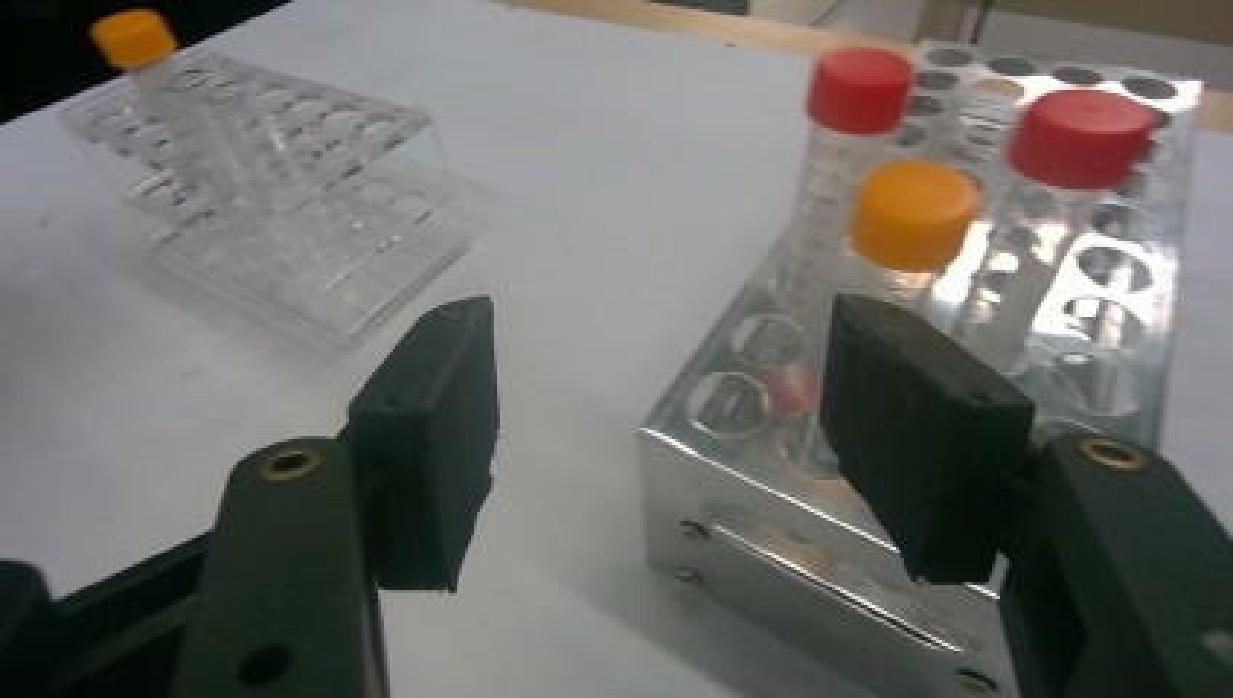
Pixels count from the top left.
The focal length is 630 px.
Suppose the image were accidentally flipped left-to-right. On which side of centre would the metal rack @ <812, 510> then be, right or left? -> Left
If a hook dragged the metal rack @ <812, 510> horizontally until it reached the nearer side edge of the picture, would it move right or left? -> Right
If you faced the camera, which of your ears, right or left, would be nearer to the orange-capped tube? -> Left
